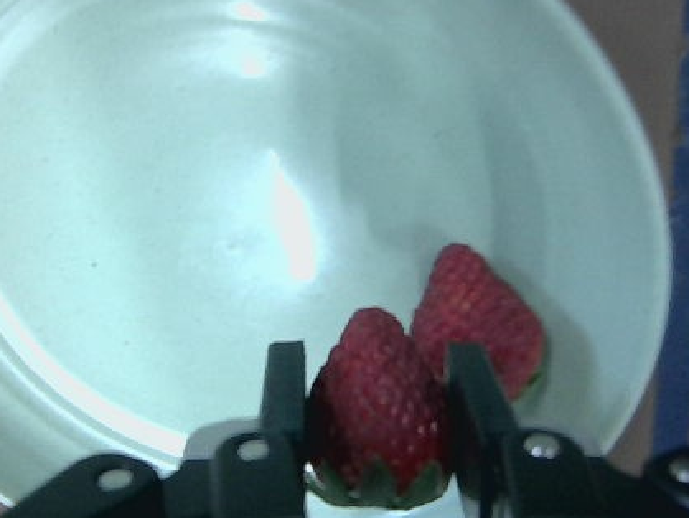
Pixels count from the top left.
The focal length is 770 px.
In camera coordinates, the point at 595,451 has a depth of 181 mm.
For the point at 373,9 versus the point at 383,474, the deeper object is the point at 373,9.
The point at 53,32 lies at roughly 171 mm from the camera.
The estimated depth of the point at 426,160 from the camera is 179 mm.
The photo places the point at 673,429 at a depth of 215 mm.
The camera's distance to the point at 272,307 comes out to 204 mm.
